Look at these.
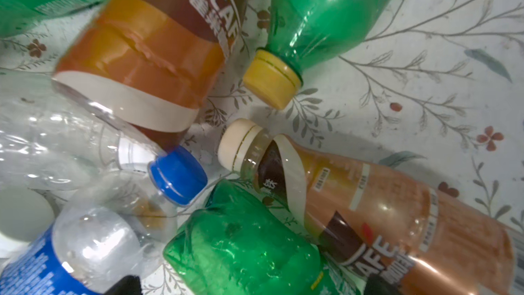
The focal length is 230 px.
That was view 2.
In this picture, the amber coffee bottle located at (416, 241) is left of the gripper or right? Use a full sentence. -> In this image, the amber coffee bottle located at (416, 241) sits on the gripper's right.
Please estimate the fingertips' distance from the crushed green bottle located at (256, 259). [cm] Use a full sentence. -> The crushed green bottle located at (256, 259) lies roughly 2.8 centimetres from the fingertips.
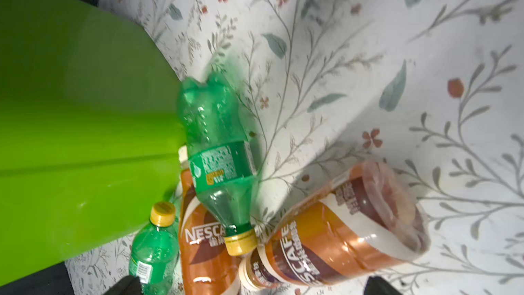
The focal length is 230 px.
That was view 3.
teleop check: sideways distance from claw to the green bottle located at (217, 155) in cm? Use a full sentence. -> Taken left-right from the claw, the green bottle located at (217, 155) is located 2.9 centimetres to the left.
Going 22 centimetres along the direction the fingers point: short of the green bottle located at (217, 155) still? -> no
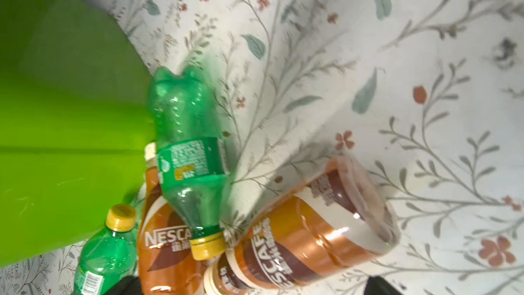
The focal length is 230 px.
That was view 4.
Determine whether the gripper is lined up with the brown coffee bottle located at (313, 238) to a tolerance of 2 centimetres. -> no
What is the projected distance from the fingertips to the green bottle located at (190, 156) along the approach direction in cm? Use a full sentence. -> The approach depth from the fingertips to the green bottle located at (190, 156) is about 10.6 centimetres.
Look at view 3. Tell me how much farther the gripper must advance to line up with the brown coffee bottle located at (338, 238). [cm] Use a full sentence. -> Ignoring sideways offset, the brown coffee bottle located at (338, 238) is ahead of the fingertips along the gripper's axis by 3.5 centimetres.
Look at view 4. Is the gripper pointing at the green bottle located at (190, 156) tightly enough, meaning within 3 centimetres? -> no
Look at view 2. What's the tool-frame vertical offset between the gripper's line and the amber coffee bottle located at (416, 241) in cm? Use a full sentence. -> In the eye-in-hand camera, the up/down gap between the gripper's aim and the amber coffee bottle located at (416, 241) is 1.3 centimetres up.
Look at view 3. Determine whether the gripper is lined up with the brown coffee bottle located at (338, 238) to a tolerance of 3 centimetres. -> no
